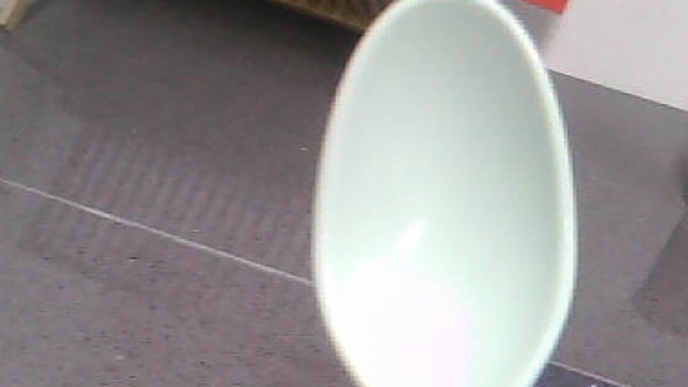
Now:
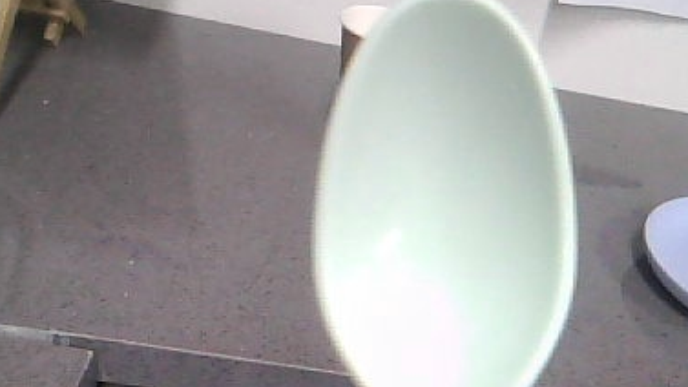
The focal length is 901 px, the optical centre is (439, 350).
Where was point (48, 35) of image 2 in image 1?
hidden
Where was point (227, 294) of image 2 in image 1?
[597, 322]
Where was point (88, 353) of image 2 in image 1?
hidden
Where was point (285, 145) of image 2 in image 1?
[641, 196]
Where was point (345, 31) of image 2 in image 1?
out of view
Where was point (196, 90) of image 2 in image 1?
hidden
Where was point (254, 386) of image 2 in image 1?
out of view
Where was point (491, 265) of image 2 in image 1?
moved
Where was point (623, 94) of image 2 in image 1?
out of view
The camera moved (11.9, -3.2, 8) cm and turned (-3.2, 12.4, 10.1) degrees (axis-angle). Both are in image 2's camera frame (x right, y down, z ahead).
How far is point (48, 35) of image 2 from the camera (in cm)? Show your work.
Same point in image 1: hidden, so can't triangulate
Estimated depth ≈ 93.7 cm
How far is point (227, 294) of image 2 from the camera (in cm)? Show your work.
Same point in image 1: (597, 322)
Lens distortion: small
Corrected for the turn = (597, 322) rotated by (3.2, -12.4, -10.1) degrees = (390, 262)
Shift in x = 390 − 227 = 163 px
Pixels from centre = 390 − 439 = -49 px
Depth = (focal length × move right − pixels from centre × move ahead) ÷ shift = (901 × 11.9 − (-49) × 8) ÷ 163 = (10721.9 − (-392)) ÷ 163 = 11113.9 ÷ 163 = 68.2 cm
